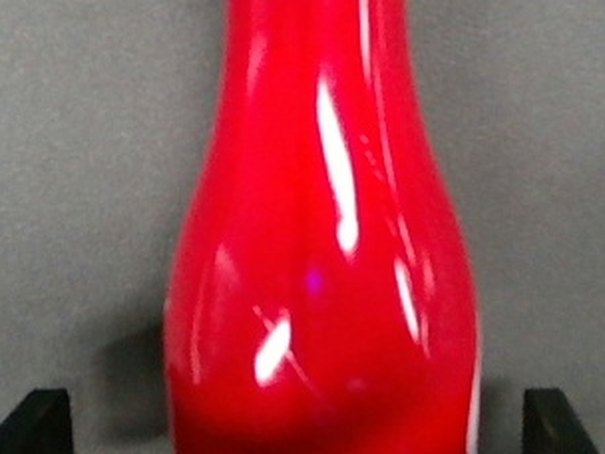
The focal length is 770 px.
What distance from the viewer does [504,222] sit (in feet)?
0.494

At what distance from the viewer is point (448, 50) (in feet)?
0.465

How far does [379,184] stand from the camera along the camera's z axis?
0.374 ft

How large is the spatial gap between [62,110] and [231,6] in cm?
4.2

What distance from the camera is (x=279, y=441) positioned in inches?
4.63

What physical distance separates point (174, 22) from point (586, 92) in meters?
0.080

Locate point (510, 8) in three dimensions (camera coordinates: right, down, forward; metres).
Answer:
(0.039, -0.041, 0.140)

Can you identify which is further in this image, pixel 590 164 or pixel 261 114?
pixel 590 164

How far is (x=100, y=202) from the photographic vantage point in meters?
0.146

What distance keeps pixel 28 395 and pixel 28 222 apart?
0.031 metres

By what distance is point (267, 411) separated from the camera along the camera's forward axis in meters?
0.117

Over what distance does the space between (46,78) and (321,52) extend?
2.26 inches

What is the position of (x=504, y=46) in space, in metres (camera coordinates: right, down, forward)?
(0.039, -0.034, 0.142)

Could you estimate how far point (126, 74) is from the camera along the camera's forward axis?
0.460ft

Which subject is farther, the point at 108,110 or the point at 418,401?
the point at 108,110

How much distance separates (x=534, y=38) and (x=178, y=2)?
0.221 ft

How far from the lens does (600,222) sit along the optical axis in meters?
0.152

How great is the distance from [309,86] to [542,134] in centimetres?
5.8

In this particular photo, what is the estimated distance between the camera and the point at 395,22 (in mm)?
116

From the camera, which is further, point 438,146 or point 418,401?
point 438,146

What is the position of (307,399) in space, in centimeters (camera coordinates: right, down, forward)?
(0.1, 2.5, 11.6)
